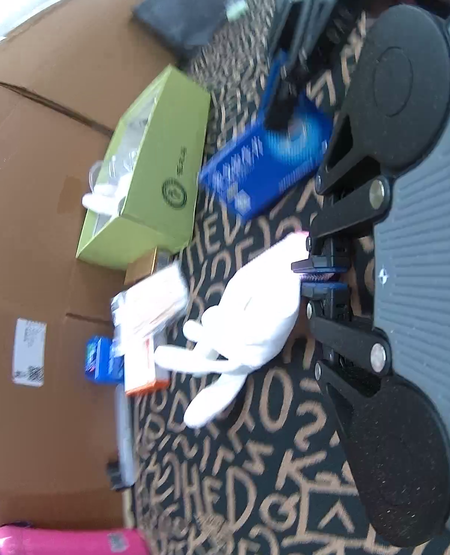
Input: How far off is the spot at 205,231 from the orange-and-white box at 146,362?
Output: Roughly 14.1 cm
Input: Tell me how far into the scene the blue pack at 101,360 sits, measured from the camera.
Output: Roughly 27.5 cm
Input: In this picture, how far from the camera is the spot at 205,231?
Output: Roughly 27.1 cm
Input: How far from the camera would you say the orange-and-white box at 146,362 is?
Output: Roughly 25.3 cm
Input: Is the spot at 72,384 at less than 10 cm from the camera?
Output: No
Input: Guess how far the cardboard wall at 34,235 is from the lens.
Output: Roughly 29.0 cm
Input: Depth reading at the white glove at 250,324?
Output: Roughly 13.9 cm
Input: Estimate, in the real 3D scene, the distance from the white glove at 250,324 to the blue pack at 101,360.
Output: Roughly 21.3 cm
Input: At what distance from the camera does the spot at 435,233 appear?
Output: Roughly 4.0 cm
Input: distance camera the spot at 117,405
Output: Roughly 30.9 cm
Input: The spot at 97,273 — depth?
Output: Roughly 34.6 cm
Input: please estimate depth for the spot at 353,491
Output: Roughly 10.4 cm
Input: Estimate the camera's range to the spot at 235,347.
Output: Roughly 14.5 cm
